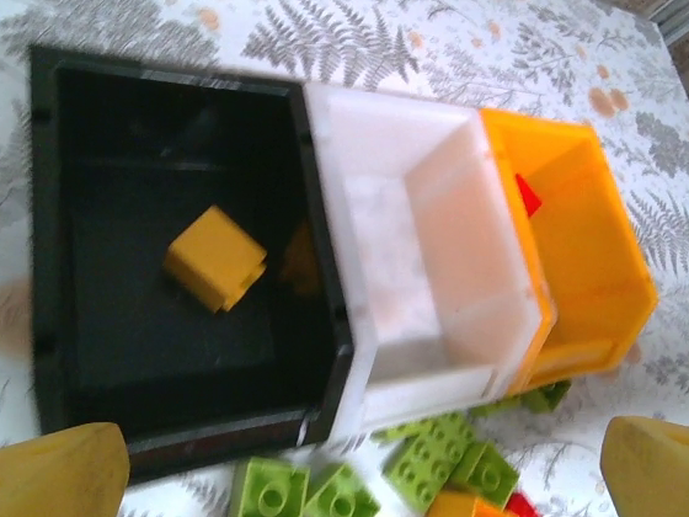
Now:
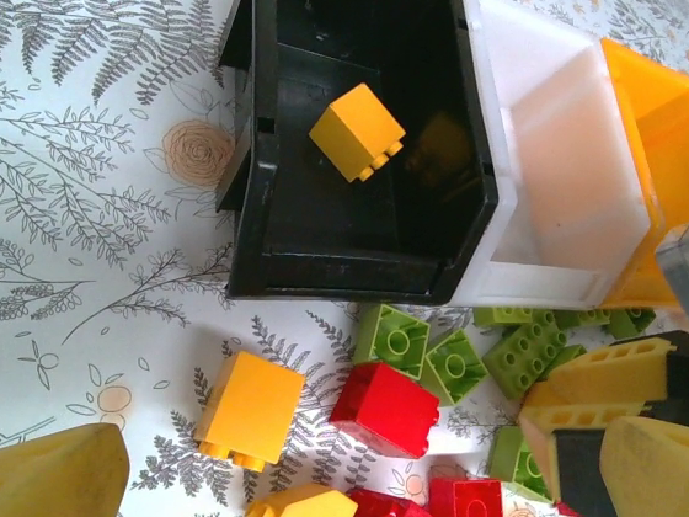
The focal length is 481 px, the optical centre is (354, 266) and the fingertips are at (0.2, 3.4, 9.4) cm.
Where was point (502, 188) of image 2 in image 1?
[358, 333]
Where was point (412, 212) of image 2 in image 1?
[284, 338]
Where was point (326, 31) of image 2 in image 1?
[168, 147]
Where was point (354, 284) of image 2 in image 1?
[211, 454]
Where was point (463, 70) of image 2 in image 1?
[308, 197]
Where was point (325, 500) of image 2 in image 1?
out of view
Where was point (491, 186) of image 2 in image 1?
[345, 334]
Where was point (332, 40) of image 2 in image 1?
[178, 152]
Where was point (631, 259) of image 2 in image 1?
[528, 351]
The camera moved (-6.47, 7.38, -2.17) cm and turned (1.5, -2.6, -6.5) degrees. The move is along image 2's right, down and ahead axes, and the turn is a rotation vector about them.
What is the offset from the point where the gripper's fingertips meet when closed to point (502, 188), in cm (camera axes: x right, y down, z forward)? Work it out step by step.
Match in image 1: (358, 333)
Lens distortion: small
With the camera's turn undone = (358, 333) rotated by (-1.5, 2.6, 6.5) degrees = (371, 347)
Parallax in y = 347 - 188 = 159 px
Pixels from centre = 347 - 266 = 81 px
Depth = (focal length · move down - pixels from centre · move ahead) / parallax = (481 · 7.38 - 81 · (-2.17)) / 159 = (3549.78 - (-175.77)) / 159 = 3725.55 / 159 = 23.4 cm
Right of the camera = (x - centre x) · depth / focal length = (502 - 354) · 23.4 / 481 = 7.2 cm
Down from the camera = (y - centre y) · depth / focal length = (188 - 266) · 23.4 / 481 = -3.8 cm
Offset = (right, down, depth) - fingertips = (7.2, -3.8, 23.4) - (0.2, 3.4, 9.4) = (7.0, -7.2, 14.0) cm
If I closed now, would that point be between the fingertips? no
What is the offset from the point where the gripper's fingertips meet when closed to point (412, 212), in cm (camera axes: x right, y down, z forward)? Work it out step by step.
Match in image 1: (284, 338)
Lens distortion: small
With the camera's turn undone = (284, 338) rotated by (-1.5, 2.6, 6.5) degrees = (297, 343)
Parallax in y = 343 - 212 = 131 px
Pixels from centre = 343 - 266 = 77 px
Depth = (focal length · move down - pixels from centre · move ahead) / parallax = (481 · 7.38 - 77 · (-2.17)) / 131 = (3549.78 - (-167.09)) / 131 = 3716.87 / 131 = 28.4 cm
Right of the camera = (x - centre x) · depth / focal length = (412 - 354) · 28.4 / 481 = 3.4 cm
Down from the camera = (y - centre y) · depth / focal length = (212 - 266) · 28.4 / 481 = -3.2 cm
Offset = (right, down, depth) - fingertips = (3.4, -3.2, 28.4) - (0.2, 3.4, 9.4) = (3.2, -6.6, 19.0) cm
If I closed now, would that point be between the fingertips? no
